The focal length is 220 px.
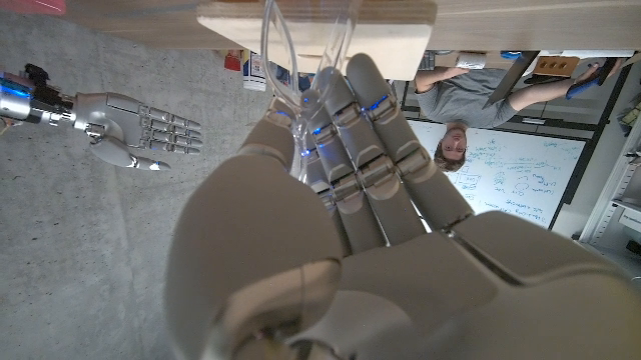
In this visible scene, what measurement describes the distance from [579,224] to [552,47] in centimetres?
204.9

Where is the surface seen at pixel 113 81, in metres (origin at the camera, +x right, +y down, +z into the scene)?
(-0.721, -0.350, 0.770)

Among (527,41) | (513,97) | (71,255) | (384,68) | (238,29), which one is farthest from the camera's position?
(513,97)

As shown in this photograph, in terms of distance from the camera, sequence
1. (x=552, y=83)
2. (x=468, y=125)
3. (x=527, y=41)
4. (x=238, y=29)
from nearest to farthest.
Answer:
(x=238, y=29), (x=527, y=41), (x=552, y=83), (x=468, y=125)

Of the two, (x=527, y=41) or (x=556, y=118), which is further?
(x=556, y=118)

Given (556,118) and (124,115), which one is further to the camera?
(556,118)

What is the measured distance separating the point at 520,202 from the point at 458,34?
1.858 meters

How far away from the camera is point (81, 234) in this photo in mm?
778

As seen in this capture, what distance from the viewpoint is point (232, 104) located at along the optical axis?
1237mm

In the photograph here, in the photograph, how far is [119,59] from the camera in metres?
0.773

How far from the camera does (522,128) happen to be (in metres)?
1.638

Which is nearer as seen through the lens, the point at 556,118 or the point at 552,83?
the point at 552,83

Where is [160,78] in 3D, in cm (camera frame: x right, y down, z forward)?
(-64.9, -41.8, 89.6)

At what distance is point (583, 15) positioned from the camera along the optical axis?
292 mm

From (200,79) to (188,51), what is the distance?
0.357 ft

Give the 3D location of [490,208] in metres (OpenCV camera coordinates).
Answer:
(1.362, 0.130, 1.791)

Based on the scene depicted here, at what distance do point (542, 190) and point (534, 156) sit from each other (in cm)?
24.1

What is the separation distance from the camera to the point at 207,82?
1078mm

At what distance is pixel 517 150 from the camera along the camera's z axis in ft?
5.381

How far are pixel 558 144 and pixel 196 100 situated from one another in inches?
89.99

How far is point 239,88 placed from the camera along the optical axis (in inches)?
49.44

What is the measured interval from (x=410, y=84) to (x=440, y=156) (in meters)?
0.726

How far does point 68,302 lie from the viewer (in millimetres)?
786
